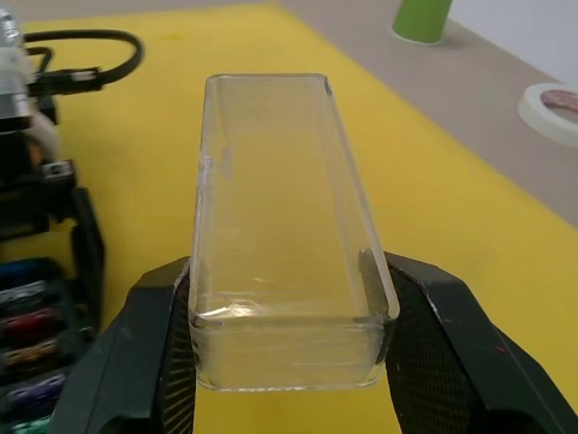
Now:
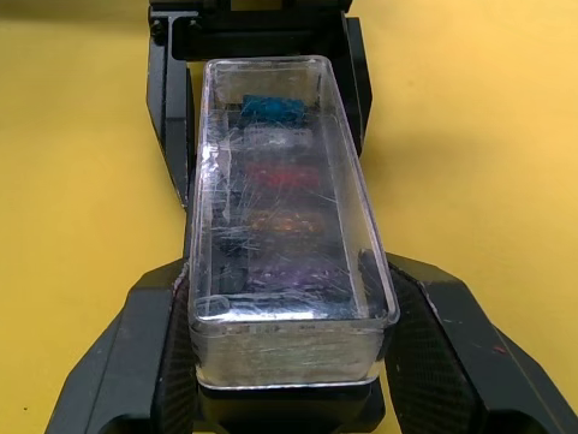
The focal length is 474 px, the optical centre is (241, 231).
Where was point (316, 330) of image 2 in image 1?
moved
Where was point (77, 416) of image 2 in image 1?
on the gripper
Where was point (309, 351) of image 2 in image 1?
moved
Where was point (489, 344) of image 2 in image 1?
on the gripper
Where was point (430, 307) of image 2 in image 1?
on the gripper
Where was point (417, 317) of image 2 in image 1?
on the gripper
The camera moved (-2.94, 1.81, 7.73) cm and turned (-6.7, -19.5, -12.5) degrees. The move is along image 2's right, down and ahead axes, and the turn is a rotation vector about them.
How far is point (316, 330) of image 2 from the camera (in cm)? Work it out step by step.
In image 1: it moved, so can't triangulate
Estimated depth ≈ 8.0 cm
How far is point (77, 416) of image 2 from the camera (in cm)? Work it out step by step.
In image 1: it moves with the camera, so can't triangulate
Estimated depth ≈ 5.9 cm
